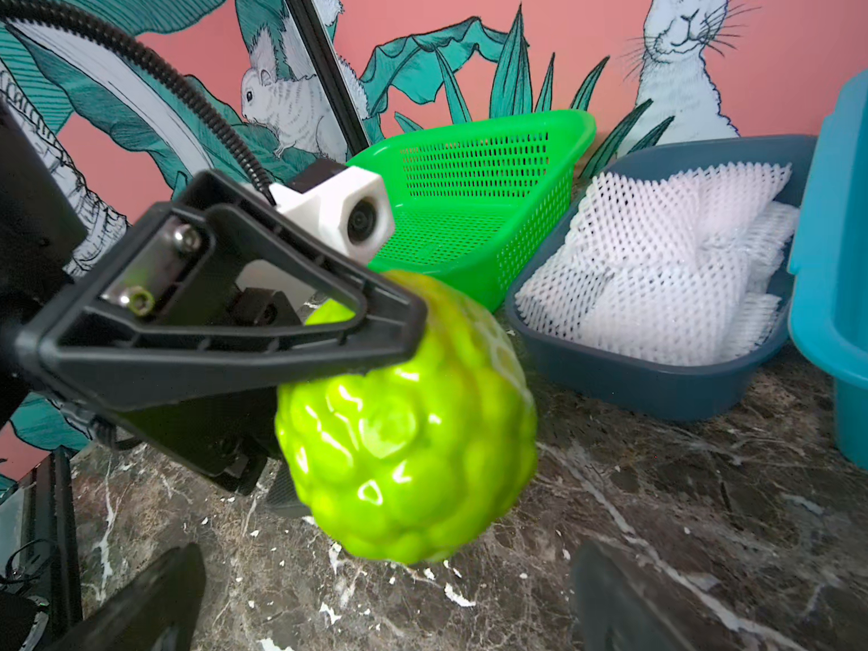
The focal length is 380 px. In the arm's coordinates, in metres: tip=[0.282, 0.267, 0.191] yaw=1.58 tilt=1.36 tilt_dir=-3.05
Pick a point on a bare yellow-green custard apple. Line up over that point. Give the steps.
Bare yellow-green custard apple: at (408, 435)
Where the gripper would land: (383, 567)
Offset right in the image ≈ 0.017 m
Offset up in the image ≈ 0.011 m
Image right, in the arm's axes = (cos(yaw), sin(yaw)) = (cos(1.58), sin(1.58)) = (-0.009, 1.000)
Image up, in the arm's axes = (-sin(yaw), cos(yaw)) = (-1.000, -0.009)
Move = offset right · image right + offset up · image up = 0.017 · (-0.009, 1.000) + 0.011 · (-1.000, -0.009) = (-0.011, 0.017) m
Target = tip + move = (0.282, 0.267) + (-0.011, 0.017) = (0.271, 0.284) m
Length of the move = √((-0.011)² + 0.017²) = 0.02025 m
Lined up to begin with (within 0.02 m)? 0.02025 ≥ 0.02, so no
